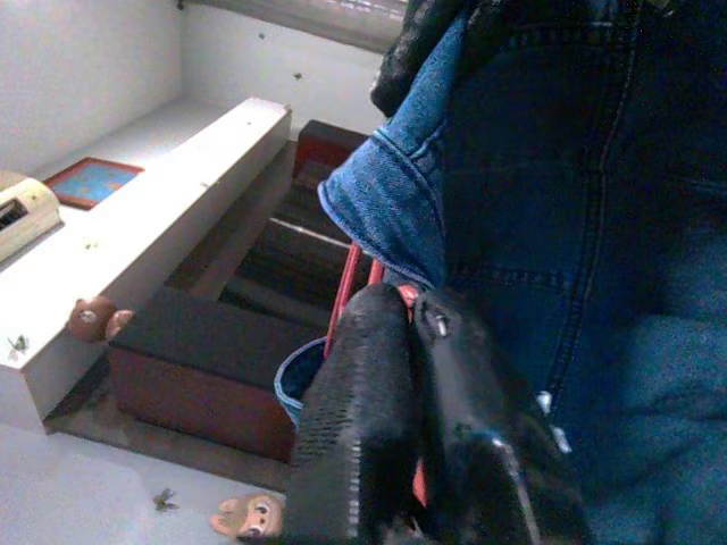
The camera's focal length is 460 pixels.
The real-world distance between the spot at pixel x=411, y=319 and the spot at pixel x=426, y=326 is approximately 0.8 cm.
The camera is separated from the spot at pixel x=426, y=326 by 7.5 cm.
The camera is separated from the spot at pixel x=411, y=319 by 8.2 cm.
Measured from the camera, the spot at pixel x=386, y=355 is 6.6 cm away.
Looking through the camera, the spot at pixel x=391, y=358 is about 6.6 cm away.
